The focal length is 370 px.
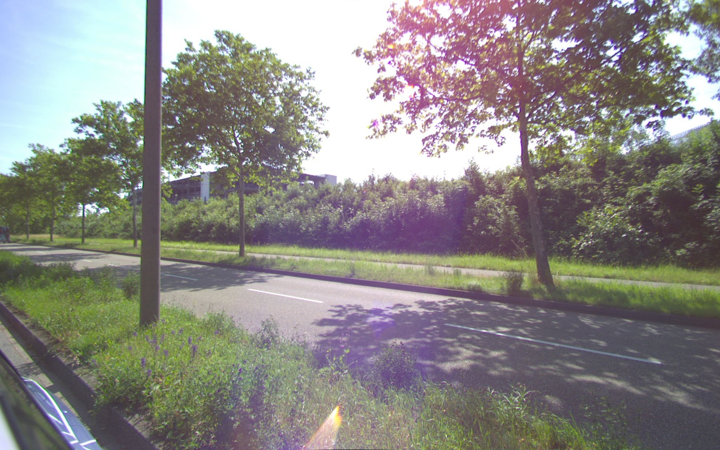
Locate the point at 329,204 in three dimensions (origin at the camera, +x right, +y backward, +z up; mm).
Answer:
(-2407, -36339, 1854)

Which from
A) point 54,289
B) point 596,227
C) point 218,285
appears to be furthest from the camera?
point 596,227

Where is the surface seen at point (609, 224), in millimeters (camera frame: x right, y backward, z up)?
(11736, -17247, -43)

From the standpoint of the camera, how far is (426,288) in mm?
10097

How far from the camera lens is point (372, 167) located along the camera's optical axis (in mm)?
37517

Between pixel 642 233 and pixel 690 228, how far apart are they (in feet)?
7.05

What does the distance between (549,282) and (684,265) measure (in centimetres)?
1071

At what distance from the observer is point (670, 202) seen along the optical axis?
60.1ft

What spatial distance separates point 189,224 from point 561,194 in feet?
142

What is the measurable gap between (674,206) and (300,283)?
18.6 m

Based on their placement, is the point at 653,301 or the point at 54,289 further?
the point at 653,301

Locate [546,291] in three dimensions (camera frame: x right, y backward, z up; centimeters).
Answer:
(458, -890, -156)

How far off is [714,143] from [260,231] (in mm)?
32263

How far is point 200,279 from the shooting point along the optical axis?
12.7 m

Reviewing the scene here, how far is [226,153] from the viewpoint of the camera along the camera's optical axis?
22994 millimetres

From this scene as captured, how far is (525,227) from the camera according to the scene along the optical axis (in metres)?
21.2

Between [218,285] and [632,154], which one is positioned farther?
[632,154]

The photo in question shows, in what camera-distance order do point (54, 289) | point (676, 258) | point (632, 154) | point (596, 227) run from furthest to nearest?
point (632, 154), point (596, 227), point (676, 258), point (54, 289)

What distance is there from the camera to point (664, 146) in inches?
854

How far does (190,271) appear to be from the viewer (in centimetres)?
1551

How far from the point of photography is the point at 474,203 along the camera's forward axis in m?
25.8

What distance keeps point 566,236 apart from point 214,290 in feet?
58.5

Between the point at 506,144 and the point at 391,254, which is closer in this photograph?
the point at 506,144
